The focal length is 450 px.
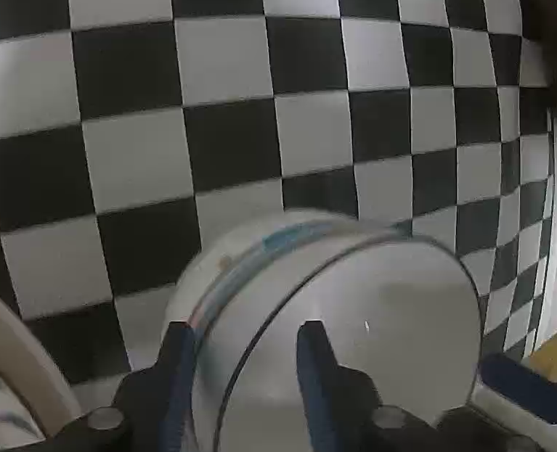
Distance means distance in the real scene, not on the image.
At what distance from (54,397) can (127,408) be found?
61 millimetres

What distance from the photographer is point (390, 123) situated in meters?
0.230

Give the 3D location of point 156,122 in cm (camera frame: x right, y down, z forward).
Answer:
(-4.9, -4.2, 17.2)

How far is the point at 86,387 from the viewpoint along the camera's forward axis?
18.1 cm

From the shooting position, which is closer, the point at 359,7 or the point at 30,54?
the point at 30,54

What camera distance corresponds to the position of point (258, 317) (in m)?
0.117

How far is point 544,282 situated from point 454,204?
0.601ft

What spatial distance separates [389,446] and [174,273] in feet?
0.447

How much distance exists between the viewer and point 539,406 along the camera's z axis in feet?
0.678

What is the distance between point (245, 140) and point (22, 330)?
12.1 cm

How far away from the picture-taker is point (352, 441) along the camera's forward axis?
0.078 m

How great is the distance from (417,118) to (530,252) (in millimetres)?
188

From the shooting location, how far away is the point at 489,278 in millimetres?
309

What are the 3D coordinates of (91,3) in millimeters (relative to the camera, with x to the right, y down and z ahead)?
(-72, -88, 148)

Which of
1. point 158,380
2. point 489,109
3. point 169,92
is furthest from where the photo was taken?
point 489,109

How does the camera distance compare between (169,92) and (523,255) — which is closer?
(169,92)

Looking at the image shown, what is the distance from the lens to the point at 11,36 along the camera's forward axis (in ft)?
0.445

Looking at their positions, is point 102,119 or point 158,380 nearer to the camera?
point 158,380

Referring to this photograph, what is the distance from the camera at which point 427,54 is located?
0.235m

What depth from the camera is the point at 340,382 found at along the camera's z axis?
0.096 m

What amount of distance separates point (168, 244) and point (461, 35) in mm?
216

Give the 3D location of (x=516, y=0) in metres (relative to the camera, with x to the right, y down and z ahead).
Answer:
(0.184, -0.167, 0.269)

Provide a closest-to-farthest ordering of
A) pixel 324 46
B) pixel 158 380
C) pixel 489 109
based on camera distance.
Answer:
pixel 158 380 → pixel 324 46 → pixel 489 109
